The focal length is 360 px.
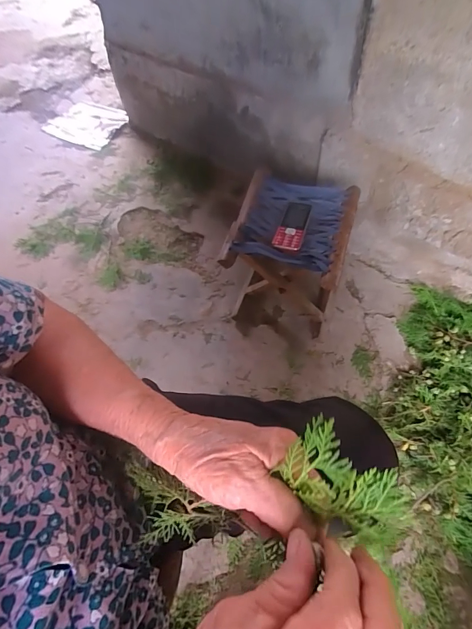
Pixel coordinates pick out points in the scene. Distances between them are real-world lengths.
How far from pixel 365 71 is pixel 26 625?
96.3 centimetres

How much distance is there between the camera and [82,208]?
1.138 metres

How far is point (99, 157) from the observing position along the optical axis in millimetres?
1271

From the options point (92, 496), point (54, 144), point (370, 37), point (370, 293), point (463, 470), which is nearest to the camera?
point (92, 496)

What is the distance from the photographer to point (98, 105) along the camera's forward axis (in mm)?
1430

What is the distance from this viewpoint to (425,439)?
666 mm

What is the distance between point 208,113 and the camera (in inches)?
43.11

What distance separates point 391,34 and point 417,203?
0.323 metres

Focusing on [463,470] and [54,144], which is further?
[54,144]

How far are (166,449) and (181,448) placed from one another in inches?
0.49

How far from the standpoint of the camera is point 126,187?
3.877 ft

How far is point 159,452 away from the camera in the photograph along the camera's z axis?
238 mm

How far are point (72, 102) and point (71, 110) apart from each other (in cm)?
4.8

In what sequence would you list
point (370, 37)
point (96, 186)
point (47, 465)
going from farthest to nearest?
1. point (96, 186)
2. point (370, 37)
3. point (47, 465)

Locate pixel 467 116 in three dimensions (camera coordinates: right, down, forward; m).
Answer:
(0.448, -0.379, 0.655)

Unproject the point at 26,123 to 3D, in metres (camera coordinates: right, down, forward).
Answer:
(-0.752, -0.691, 1.399)

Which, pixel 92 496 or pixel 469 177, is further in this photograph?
pixel 469 177

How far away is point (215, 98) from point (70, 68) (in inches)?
36.38

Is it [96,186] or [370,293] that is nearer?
[370,293]

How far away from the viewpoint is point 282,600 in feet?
0.558

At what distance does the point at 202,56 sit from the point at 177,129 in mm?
296

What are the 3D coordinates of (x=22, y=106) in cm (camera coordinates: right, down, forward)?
(-82.2, -81.2, 151.0)

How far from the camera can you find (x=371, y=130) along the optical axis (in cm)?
79.6
